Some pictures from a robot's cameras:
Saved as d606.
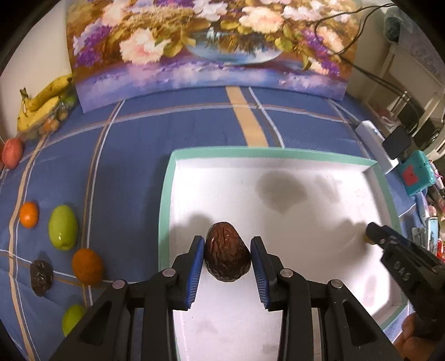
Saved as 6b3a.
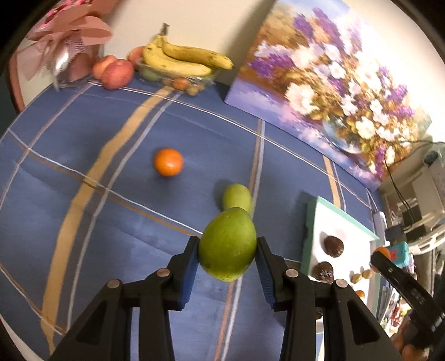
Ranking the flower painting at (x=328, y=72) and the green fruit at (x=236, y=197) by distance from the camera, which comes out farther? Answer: The flower painting is further away.
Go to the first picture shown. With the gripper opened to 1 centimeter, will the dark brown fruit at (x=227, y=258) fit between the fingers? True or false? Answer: False.
